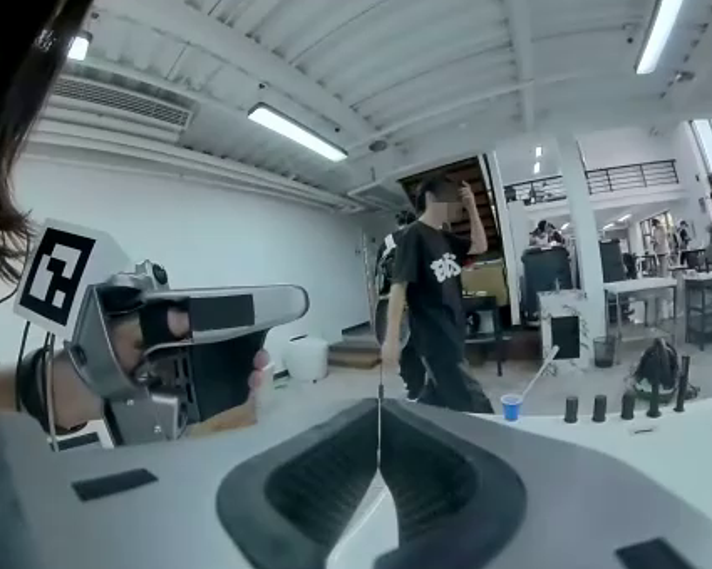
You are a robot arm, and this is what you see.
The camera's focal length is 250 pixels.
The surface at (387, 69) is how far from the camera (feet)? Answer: 5.6 ft
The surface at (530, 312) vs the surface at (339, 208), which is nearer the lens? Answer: the surface at (530, 312)
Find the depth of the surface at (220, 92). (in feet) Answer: 5.7 ft
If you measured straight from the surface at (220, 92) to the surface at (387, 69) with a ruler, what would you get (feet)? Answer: 4.7 ft
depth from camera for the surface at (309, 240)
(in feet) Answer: 12.8 ft
